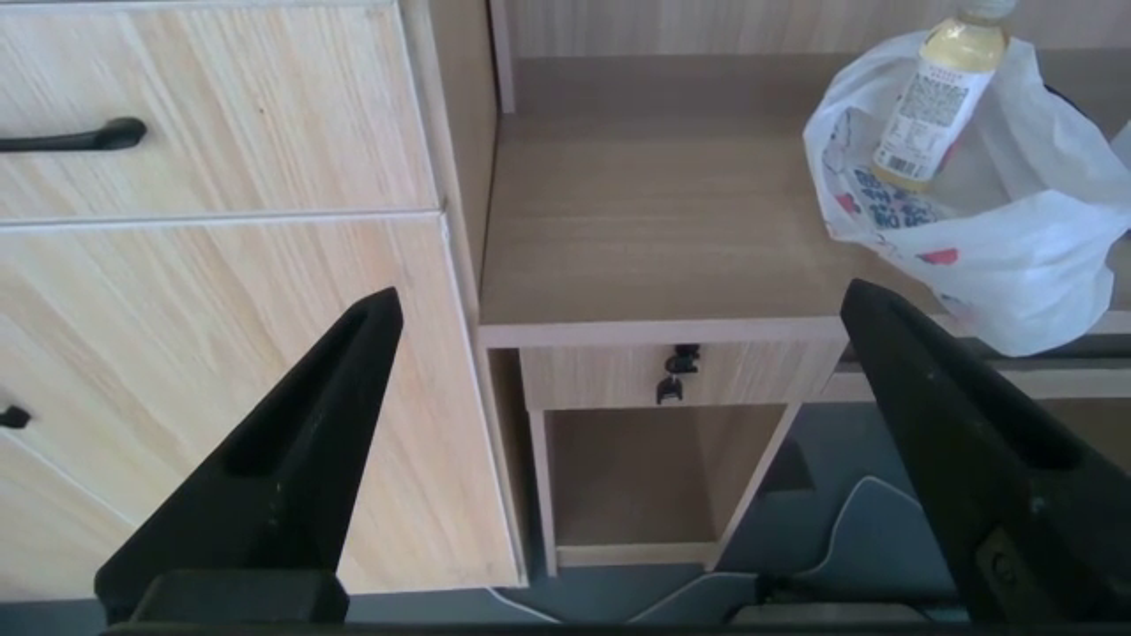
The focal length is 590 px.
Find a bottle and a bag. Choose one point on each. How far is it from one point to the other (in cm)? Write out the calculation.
Bottle: at (967, 41), depth ≈ 49.6 cm
Bag: at (1008, 235), depth ≈ 42.3 cm
Offset across the image ≈ 17.8 cm
Depth offset = 49.6 - 42.3 = 7.3 cm
Total distance = √(offset across the image² + depth offset²) = √(17.8² + 7.3²) = 19.2 cm
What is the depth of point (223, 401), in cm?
56.6
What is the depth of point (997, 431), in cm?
9.0
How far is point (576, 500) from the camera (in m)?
1.025
